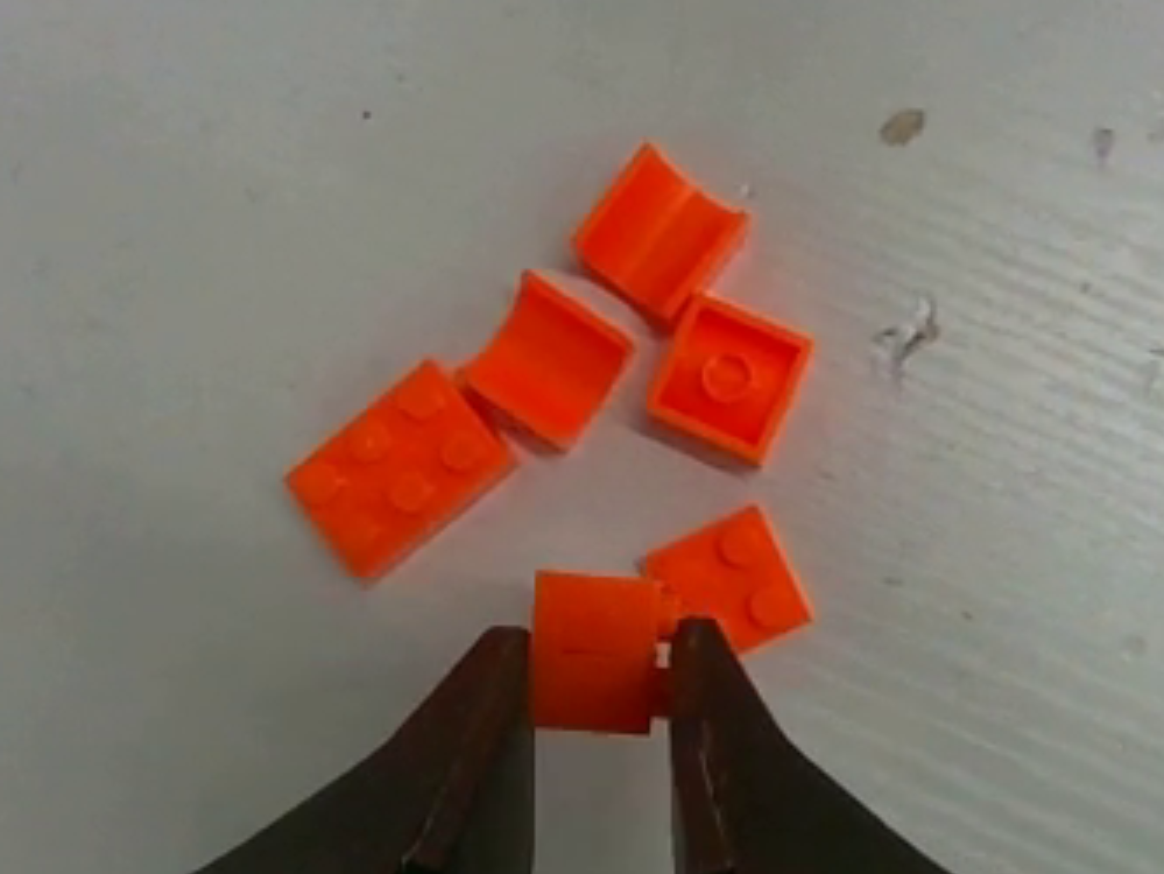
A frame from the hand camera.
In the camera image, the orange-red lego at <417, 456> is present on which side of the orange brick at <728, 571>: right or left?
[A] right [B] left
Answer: B
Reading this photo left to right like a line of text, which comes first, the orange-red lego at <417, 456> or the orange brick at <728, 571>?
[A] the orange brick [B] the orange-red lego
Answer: B
